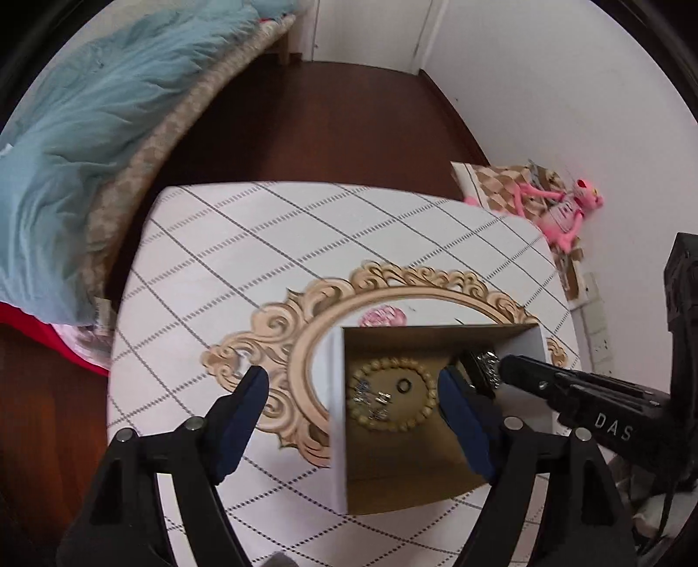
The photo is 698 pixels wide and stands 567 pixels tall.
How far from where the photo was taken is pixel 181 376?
195mm

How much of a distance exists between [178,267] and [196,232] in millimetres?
45

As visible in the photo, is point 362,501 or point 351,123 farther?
point 351,123

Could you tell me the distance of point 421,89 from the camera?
1.475 meters

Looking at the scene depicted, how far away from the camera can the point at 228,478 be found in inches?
6.64

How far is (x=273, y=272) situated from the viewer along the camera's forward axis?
24.9cm

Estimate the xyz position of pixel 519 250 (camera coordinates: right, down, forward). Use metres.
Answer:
(0.237, -0.065, 0.320)

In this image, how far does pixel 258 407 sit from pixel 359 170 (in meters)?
1.021

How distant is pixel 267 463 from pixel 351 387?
9.8 centimetres

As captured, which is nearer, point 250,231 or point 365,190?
point 250,231

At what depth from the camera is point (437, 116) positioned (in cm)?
130.0

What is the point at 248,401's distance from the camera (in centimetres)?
8.9

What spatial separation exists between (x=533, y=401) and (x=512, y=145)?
1115 mm

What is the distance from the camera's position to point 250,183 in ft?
0.950

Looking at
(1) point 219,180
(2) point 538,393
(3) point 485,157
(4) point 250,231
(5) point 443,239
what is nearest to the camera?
(2) point 538,393

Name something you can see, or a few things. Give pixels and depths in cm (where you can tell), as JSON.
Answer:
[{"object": "silver chain watch", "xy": [487, 371]}, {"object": "pink plush toy", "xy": [563, 214], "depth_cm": 56.9}, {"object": "wooden bead bracelet", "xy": [425, 408]}, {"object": "small black ring", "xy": [404, 385]}, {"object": "table", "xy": [262, 244], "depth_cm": 25.8}, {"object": "open cardboard box", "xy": [338, 419], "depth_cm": 14.2}]

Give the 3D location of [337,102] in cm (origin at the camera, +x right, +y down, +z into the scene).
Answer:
(-7.7, -106.2, 118.6)

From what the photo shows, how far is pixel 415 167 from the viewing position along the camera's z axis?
3.394ft
